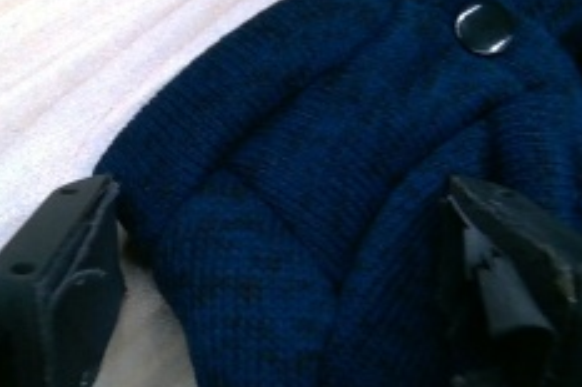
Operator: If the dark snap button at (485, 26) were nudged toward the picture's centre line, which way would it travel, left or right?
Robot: Left.
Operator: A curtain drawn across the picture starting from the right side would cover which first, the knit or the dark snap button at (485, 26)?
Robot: The dark snap button.
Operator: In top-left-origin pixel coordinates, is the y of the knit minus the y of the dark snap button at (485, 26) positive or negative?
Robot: Positive.
